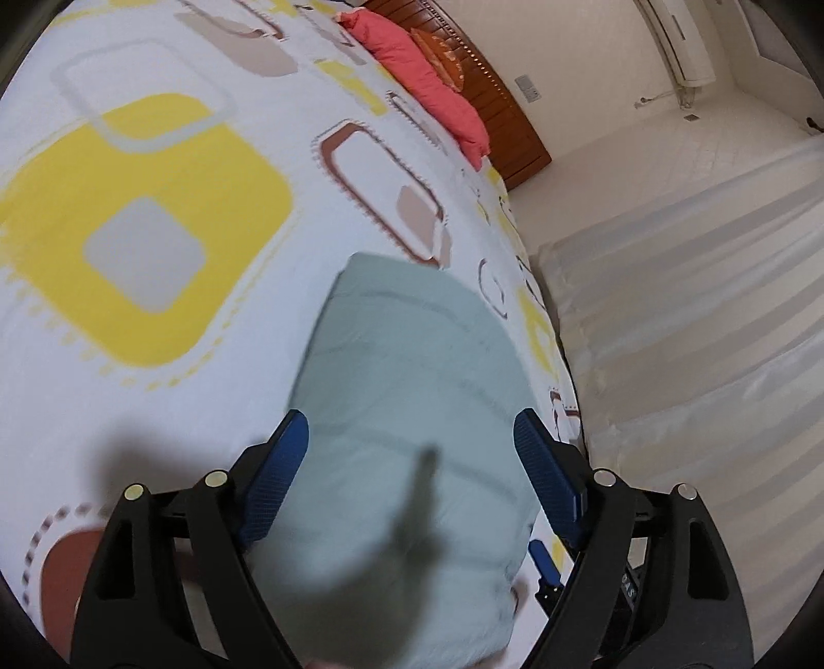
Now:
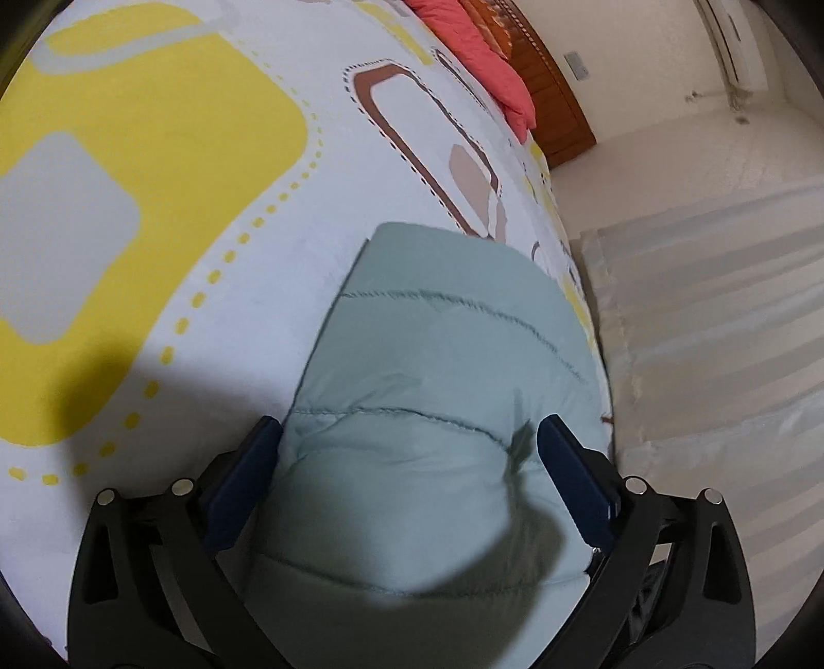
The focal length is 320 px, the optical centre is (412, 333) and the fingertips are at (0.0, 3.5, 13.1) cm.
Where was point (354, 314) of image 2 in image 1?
[336, 326]
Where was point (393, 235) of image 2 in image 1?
[361, 264]
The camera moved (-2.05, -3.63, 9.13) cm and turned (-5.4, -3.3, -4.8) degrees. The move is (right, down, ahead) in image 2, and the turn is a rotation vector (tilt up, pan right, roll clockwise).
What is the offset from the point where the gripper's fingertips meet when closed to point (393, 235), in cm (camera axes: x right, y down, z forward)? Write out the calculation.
Match in image 1: (361, 264)
Lens distortion: too large to triangulate
Depth by eye ≈ 15.7 cm
Right of the camera ≈ -0.9 cm
Down from the camera ≈ -5.0 cm
From the fingertips = (right, down, depth) - fingertips = (-0.9, -5.0, 15.7) - (0.0, 3.5, 13.1) = (-0.9, -8.5, 2.6) cm
If I closed now, would that point be between the fingertips? no
